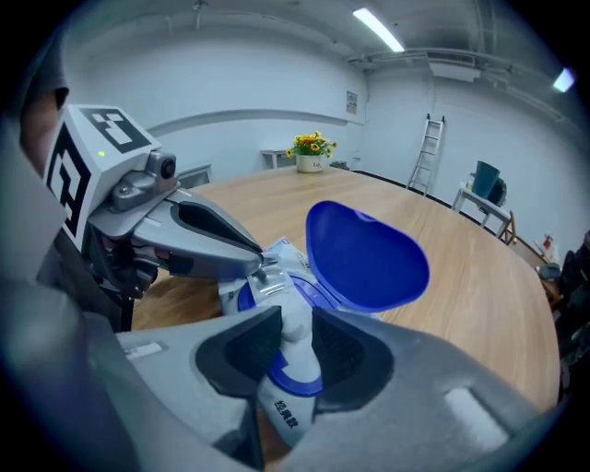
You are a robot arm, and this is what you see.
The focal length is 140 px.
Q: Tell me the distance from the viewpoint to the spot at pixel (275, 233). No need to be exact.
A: Approximately 23cm.
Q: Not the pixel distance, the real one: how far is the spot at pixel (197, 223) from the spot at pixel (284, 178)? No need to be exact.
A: Approximately 45cm.
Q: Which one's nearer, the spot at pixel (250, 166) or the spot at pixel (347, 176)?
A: The spot at pixel (347, 176).
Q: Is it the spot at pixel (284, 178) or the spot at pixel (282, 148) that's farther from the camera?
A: The spot at pixel (282, 148).
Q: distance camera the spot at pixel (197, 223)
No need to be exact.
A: Approximately 13cm.
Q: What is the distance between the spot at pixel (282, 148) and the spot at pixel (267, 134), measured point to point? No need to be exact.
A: Approximately 41cm.
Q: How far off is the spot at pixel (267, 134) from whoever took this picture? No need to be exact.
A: Approximately 214cm.
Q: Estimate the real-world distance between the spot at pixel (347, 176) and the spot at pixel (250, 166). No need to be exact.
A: Approximately 232cm.
